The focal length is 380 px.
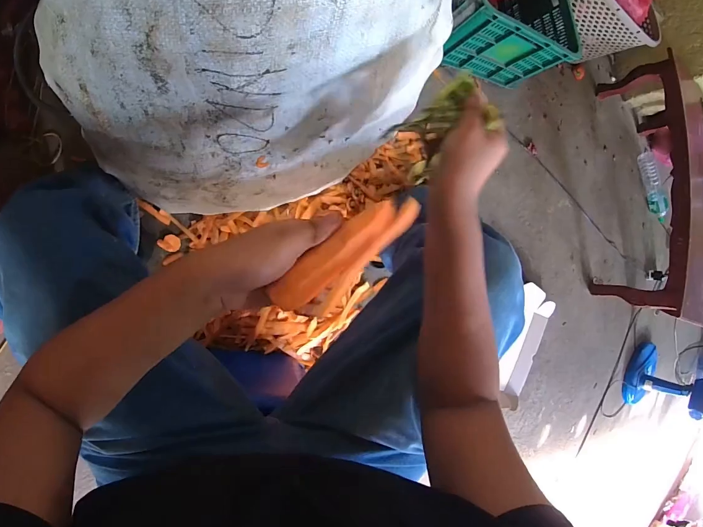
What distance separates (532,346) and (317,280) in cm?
105.1

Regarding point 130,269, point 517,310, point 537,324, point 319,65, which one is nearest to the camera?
point 319,65

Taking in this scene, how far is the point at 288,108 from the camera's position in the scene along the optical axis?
13.18 inches

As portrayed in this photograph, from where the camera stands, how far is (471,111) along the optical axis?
1.059 feet

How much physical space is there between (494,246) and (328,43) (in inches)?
11.77

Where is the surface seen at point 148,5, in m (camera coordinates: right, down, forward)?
(-0.138, -0.189, 0.200)

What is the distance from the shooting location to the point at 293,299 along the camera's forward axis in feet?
0.90

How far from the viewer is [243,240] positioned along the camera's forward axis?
25.1 centimetres

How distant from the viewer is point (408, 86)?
42.0cm

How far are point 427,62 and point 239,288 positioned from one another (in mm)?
340

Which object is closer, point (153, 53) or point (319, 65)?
point (153, 53)

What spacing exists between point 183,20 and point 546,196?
3.722 ft

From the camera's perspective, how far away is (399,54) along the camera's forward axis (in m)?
0.35

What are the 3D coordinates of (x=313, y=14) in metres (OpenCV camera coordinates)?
(-0.021, -0.189, 0.246)

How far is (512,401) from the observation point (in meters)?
1.05

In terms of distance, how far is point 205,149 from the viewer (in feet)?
1.17

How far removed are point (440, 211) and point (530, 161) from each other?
0.88 metres

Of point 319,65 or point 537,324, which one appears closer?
point 319,65

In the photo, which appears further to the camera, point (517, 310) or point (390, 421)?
point (517, 310)

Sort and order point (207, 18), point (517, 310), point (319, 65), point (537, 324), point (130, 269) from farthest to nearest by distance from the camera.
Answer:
1. point (537, 324)
2. point (517, 310)
3. point (130, 269)
4. point (319, 65)
5. point (207, 18)

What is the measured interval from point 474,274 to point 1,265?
1.449 feet

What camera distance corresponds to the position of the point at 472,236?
33.7 centimetres

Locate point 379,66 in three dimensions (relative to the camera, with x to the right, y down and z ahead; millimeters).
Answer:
(36, -198, 351)
